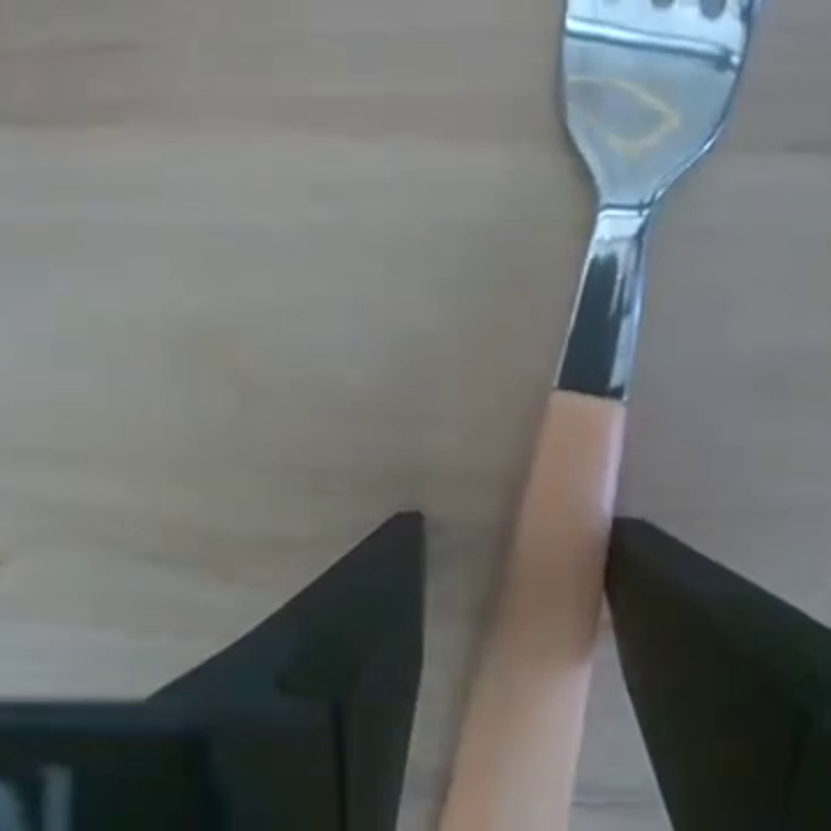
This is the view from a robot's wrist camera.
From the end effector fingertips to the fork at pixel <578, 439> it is 2 cm.
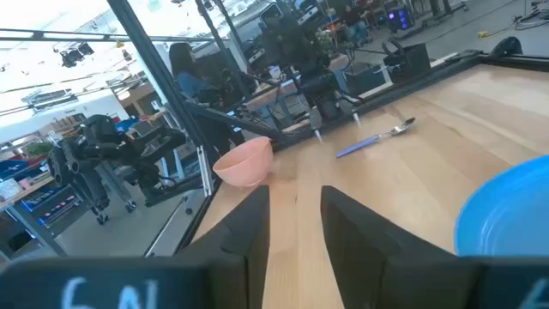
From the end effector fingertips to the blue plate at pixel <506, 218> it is 27 cm.
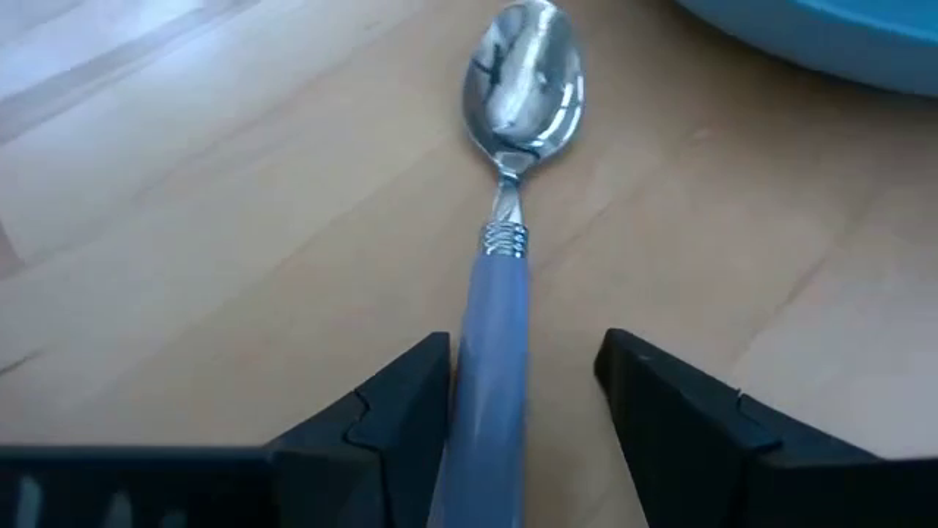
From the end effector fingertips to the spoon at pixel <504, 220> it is 3 cm.
